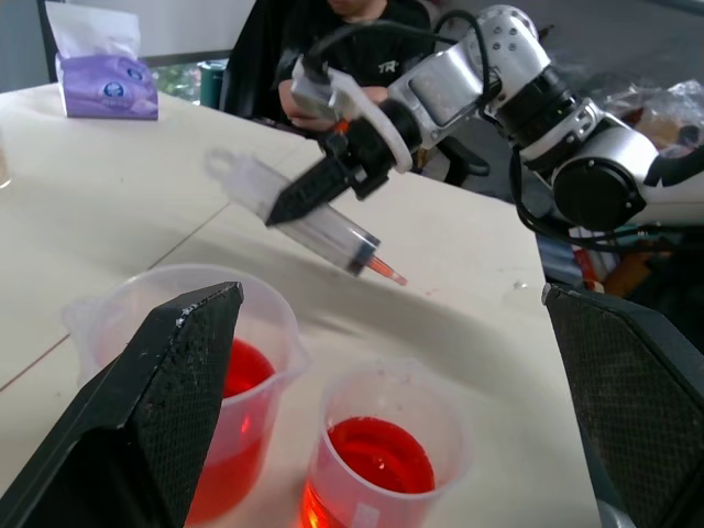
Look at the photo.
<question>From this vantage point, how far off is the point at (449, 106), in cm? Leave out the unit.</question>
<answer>31.6</answer>
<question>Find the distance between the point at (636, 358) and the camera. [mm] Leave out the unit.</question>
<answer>70</answer>
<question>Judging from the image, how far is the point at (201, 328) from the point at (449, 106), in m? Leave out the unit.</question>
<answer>0.287</answer>
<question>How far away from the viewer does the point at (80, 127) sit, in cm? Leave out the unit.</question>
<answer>56.2</answer>
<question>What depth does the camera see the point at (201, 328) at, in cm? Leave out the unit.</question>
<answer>7.8</answer>
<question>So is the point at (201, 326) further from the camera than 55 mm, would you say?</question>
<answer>yep</answer>
